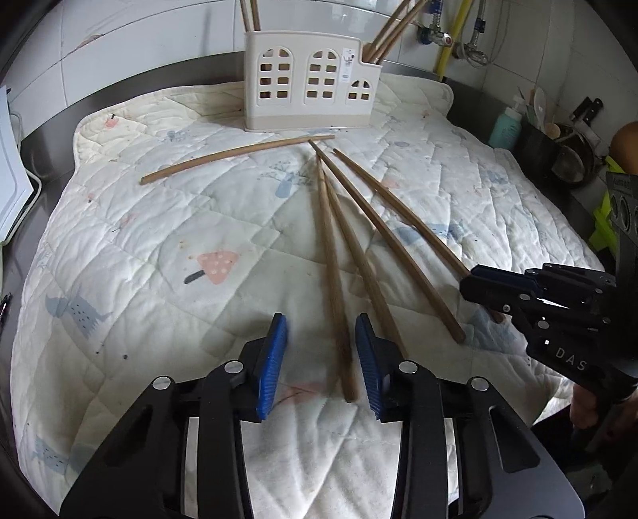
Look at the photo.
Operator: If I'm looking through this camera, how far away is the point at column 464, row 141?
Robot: The point at column 464, row 141 sits about 38.8 centimeters away.
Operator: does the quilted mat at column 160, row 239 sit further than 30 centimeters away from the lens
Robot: No
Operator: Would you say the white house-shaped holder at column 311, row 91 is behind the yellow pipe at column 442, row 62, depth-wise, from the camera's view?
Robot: No
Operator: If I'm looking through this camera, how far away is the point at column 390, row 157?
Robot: Estimated at 27.6 centimeters.
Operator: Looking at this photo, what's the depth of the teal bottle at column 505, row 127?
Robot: Somewhere near 39.4 centimeters.
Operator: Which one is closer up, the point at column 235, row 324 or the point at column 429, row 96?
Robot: The closer one is the point at column 235, row 324.
